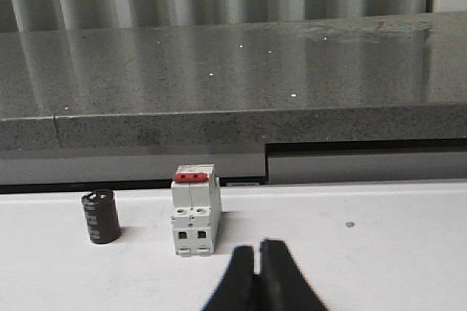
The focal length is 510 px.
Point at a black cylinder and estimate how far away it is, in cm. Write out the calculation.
Location: (98, 204)
Edges: (96, 190), (106, 243)
Size in the image = sqrt((106 - 96)^2 + (243 - 190)^2) = 54 px
Actual size: about 5.2 cm
Depth = focal length * actual size / size in the image = 510 * 5.2 / 54 = 49.1 cm
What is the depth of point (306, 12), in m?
1.093
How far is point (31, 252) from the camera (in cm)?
49.2
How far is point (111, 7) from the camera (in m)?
1.135
